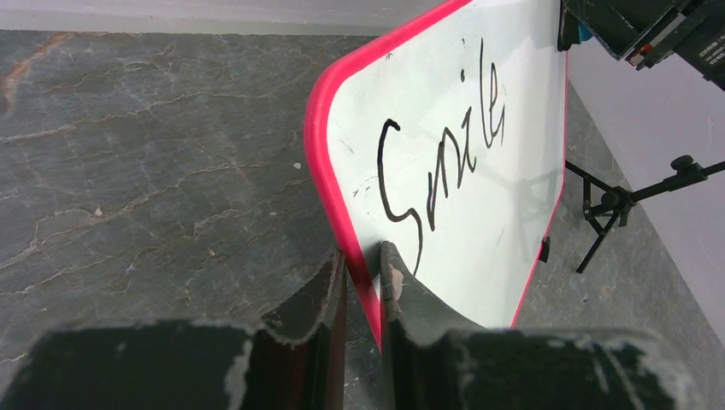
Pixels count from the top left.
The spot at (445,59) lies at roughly 0.17 m from the camera.
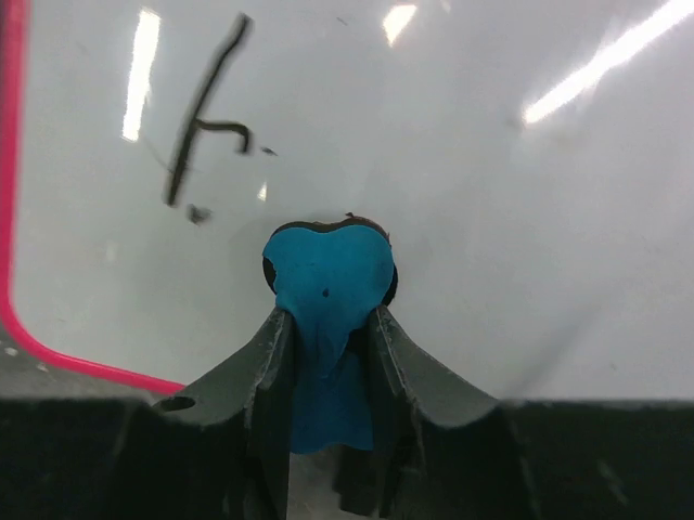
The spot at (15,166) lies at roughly 0.14 m from the camera.
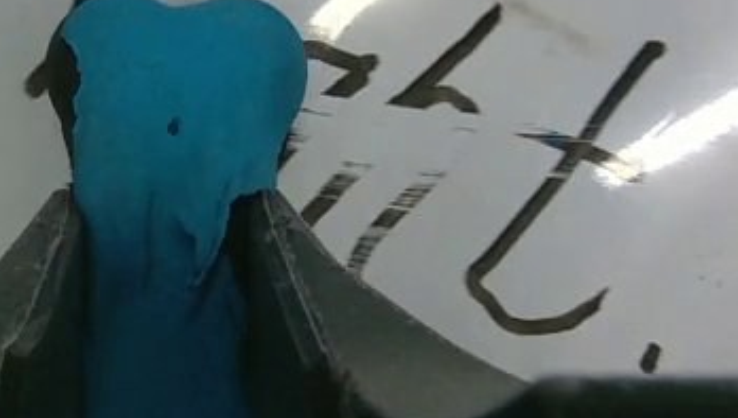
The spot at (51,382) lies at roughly 0.09 m from the camera.
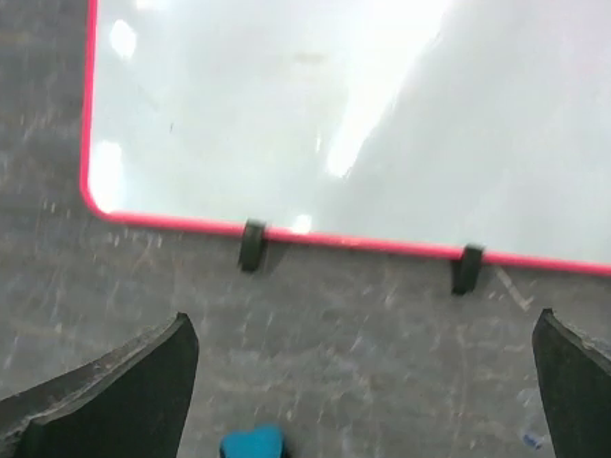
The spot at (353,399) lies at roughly 0.38 m from the camera.
